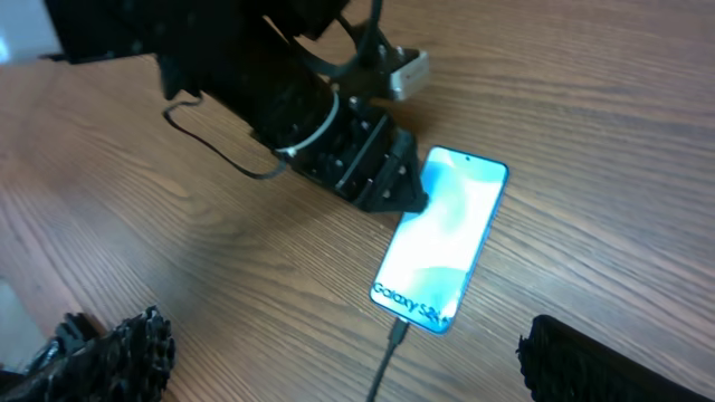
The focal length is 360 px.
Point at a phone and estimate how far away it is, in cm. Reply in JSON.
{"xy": [418, 289], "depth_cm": 31.8}
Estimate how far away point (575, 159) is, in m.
0.306
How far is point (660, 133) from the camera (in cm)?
28.9
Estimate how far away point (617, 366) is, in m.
0.066
